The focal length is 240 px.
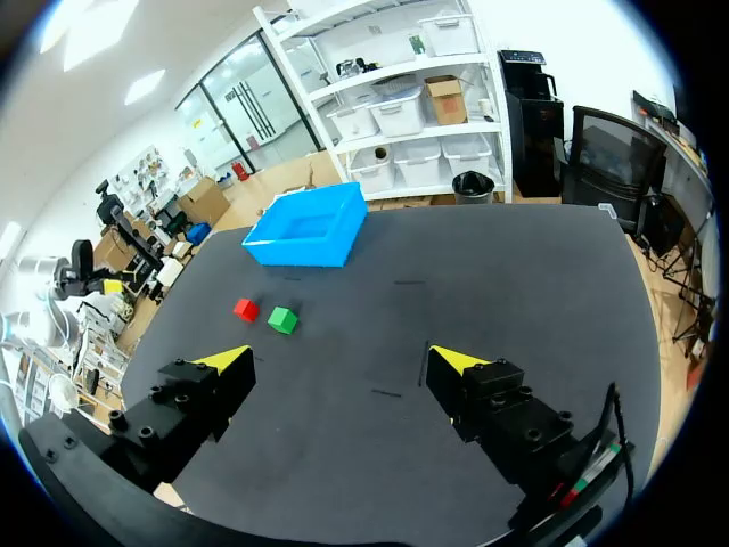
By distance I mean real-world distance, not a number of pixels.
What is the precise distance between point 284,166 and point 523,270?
12.336ft

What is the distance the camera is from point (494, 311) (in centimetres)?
25.6

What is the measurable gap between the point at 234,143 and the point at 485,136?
4051 millimetres

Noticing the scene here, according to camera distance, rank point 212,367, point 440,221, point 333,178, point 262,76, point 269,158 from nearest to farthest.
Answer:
point 212,367, point 440,221, point 333,178, point 262,76, point 269,158

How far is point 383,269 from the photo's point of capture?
377 mm

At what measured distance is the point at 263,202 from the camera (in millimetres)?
2754

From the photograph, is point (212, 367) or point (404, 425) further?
point (404, 425)

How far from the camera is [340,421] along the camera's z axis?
0.241m

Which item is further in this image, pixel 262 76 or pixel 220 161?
pixel 220 161

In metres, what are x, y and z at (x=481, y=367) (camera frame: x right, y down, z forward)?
(0.053, 0.041, 0.081)

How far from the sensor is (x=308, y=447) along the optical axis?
227 mm

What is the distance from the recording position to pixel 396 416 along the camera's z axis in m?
0.222

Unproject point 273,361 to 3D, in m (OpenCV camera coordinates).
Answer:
(-0.117, 0.146, 0.334)

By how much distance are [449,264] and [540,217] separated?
198 millimetres

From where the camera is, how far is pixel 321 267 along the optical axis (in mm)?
436

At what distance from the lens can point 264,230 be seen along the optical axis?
0.520m

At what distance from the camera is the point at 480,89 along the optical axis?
1.115 metres

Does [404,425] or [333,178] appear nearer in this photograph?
[404,425]

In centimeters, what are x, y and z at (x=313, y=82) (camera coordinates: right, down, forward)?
(-48.7, -241.4, 247.2)

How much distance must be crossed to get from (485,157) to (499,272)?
4.046ft

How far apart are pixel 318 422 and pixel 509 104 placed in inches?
70.21

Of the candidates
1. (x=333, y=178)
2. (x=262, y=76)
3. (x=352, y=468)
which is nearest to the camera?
(x=352, y=468)

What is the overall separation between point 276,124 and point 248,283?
3677 mm
